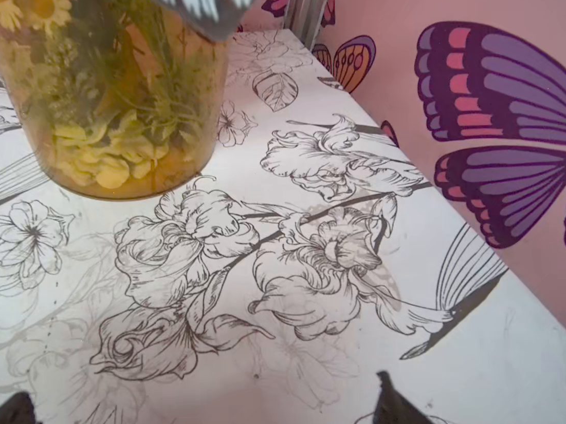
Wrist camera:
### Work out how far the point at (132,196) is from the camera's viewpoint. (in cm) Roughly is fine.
22 cm

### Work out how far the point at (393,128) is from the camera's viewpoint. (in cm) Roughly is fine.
39 cm

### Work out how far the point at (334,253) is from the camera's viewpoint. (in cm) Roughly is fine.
24 cm

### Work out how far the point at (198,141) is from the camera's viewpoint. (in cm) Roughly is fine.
23 cm

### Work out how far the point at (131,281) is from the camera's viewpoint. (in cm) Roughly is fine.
19 cm

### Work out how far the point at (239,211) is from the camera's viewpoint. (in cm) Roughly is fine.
24 cm

